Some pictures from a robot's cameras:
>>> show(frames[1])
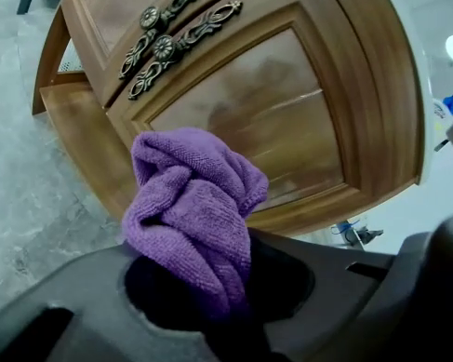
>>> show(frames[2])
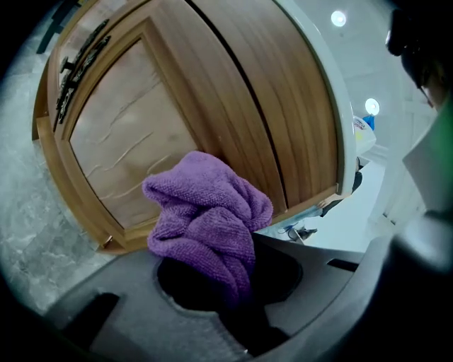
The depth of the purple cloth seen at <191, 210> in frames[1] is 7 cm.
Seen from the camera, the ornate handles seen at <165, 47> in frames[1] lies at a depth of 7 cm.
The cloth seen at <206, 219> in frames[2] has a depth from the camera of 7 cm.
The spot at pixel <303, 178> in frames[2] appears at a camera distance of 9 cm.
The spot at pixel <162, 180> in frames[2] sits 7 cm from the camera.
